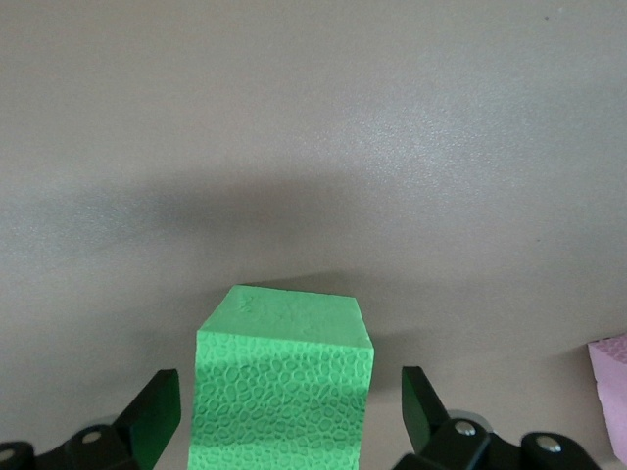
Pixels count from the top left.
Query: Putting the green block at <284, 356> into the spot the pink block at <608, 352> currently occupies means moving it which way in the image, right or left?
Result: Right.
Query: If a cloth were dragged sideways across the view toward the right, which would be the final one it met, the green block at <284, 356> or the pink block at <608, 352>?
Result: The pink block.
